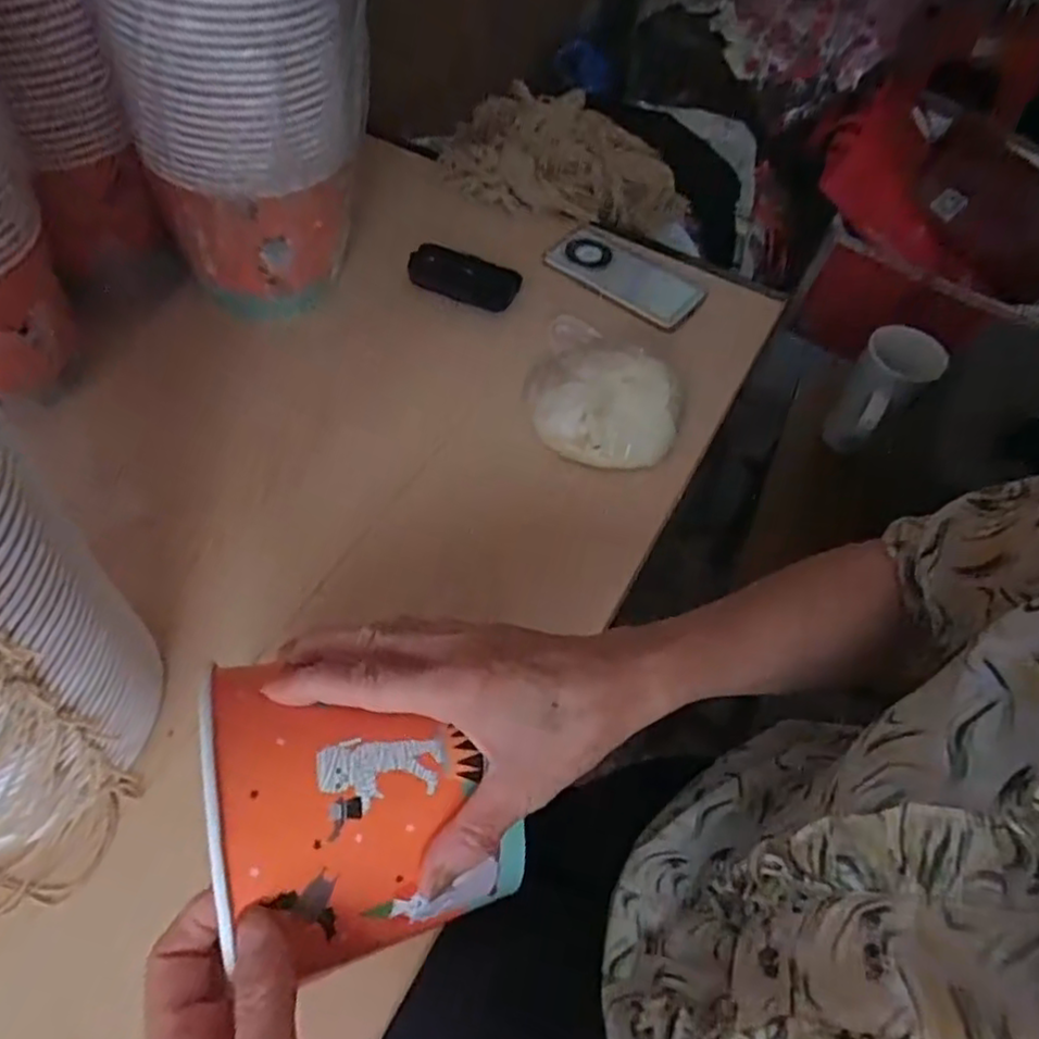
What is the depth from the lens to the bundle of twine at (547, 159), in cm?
83.5
